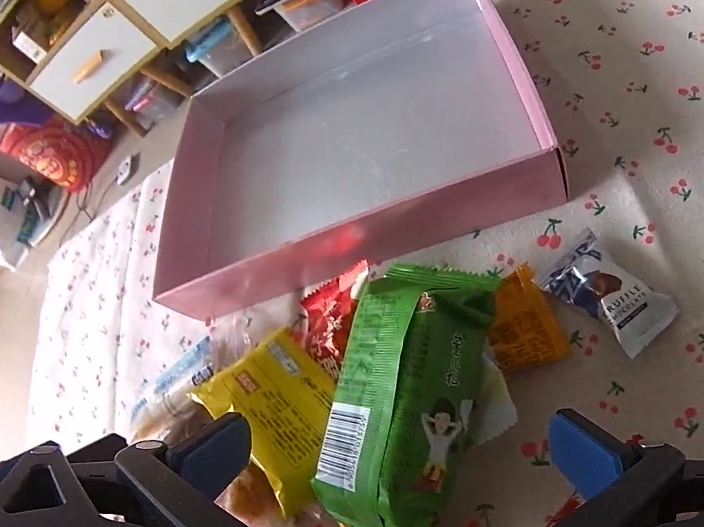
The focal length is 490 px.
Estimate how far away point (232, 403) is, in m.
0.216
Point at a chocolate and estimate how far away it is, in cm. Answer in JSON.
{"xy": [615, 300], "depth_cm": 19.2}
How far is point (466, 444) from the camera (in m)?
0.189
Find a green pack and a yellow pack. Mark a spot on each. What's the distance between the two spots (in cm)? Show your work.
Green pack: pixel (406, 404), depth ≈ 16.6 cm
Yellow pack: pixel (276, 404), depth ≈ 21.6 cm
Gap across the image ≈ 6.0 cm
Depth gap = 21.6 - 16.6 = 5.0 cm
Straight-line distance = √(gap across the image² + depth gap²) = √(6.0² + 5.0²) = 7.8 cm
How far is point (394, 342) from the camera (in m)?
0.175
